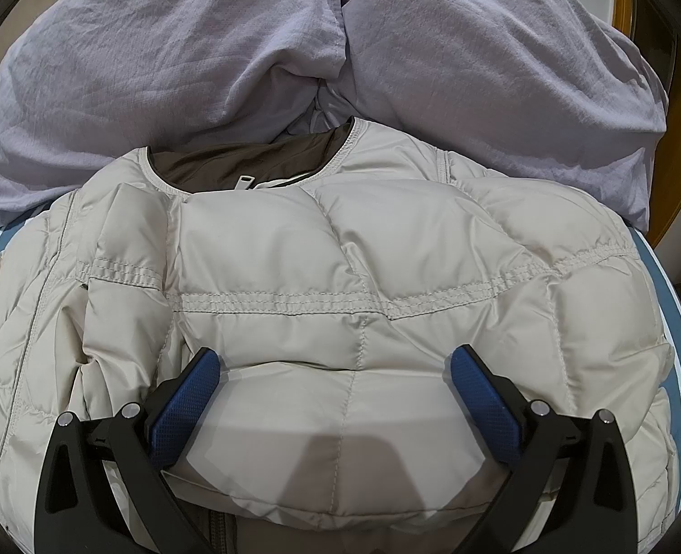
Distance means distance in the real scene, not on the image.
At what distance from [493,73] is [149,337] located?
0.948 ft

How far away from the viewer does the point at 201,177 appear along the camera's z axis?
0.604 feet

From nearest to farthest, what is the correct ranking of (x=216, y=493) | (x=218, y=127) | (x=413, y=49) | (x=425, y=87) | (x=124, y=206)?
(x=216, y=493) < (x=124, y=206) < (x=413, y=49) < (x=425, y=87) < (x=218, y=127)

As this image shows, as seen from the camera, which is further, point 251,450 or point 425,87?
point 425,87

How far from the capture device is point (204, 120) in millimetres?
204

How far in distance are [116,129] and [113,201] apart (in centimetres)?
16.7

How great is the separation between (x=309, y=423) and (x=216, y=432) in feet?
0.114

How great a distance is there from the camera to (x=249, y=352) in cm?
10.5

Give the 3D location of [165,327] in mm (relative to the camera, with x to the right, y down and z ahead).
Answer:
(-73, 22, 100)

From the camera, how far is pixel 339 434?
8.6 cm

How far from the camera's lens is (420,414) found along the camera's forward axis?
0.297 feet

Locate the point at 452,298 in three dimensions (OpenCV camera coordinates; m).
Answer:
(0.048, 0.009, 0.114)

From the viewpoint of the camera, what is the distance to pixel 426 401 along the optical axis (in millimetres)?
95

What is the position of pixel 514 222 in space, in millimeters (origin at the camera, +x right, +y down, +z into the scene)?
(95, -29, 130)

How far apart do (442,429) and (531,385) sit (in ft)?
0.139

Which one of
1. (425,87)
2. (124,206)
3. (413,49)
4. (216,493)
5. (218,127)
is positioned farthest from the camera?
(218,127)

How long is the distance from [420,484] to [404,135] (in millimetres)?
236

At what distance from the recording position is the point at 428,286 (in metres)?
0.116

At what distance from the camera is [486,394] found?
77 mm

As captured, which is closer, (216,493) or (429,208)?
(216,493)

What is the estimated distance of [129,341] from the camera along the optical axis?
0.265 feet

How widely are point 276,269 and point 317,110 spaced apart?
20.0 cm

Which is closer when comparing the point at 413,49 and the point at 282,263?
the point at 282,263
